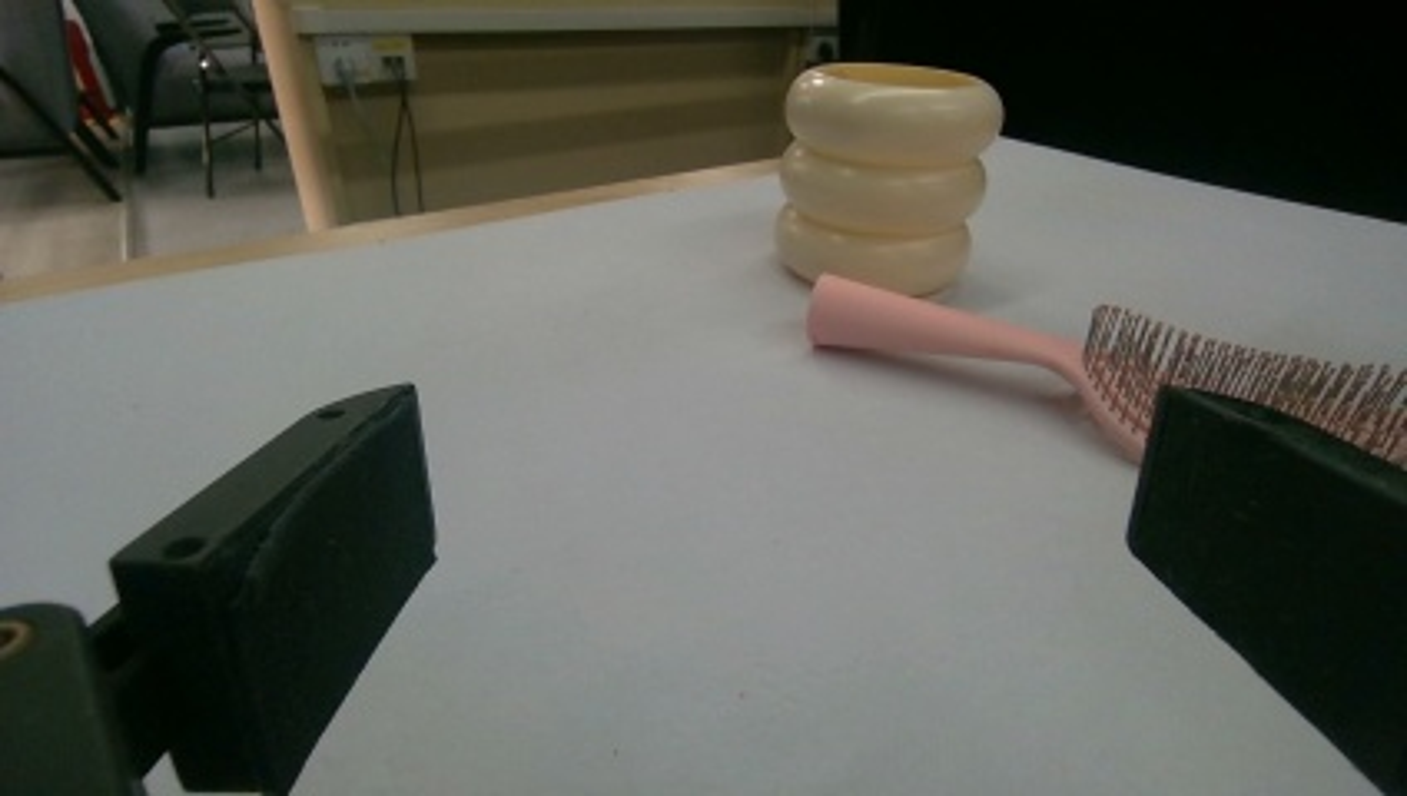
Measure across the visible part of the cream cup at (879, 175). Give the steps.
Actual span ~ 9.7 cm
Edges: (782, 161), (983, 191)
Span in pixels = sqrt((983 - 782)**2 + (191 - 161)**2) = 203 px
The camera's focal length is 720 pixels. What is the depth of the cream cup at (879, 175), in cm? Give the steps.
Distance = focal length * actual span / span in pixels = 720 * 9.7 / 203 = 34.4 cm
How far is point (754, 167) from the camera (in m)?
0.654
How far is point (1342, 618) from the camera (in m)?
0.069
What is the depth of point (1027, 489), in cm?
23.8
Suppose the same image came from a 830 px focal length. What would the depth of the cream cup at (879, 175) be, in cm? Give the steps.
Distance = focal length * actual span / span in pixels = 830 * 9.7 / 203 = 39.7 cm
